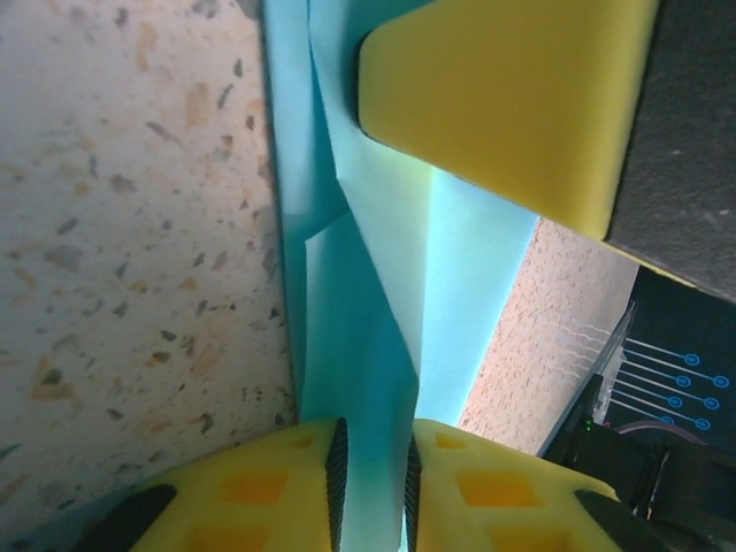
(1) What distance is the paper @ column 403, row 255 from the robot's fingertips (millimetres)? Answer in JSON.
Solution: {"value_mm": 39}
